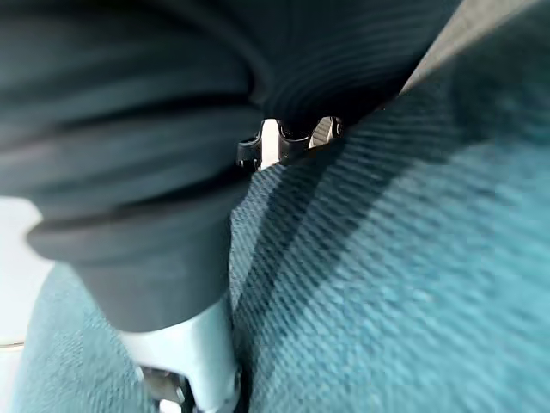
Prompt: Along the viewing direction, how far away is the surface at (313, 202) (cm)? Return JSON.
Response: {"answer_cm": 9.8}

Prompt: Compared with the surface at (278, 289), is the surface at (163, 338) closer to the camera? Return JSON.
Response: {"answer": true}

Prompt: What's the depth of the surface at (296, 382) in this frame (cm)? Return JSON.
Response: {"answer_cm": 7.8}

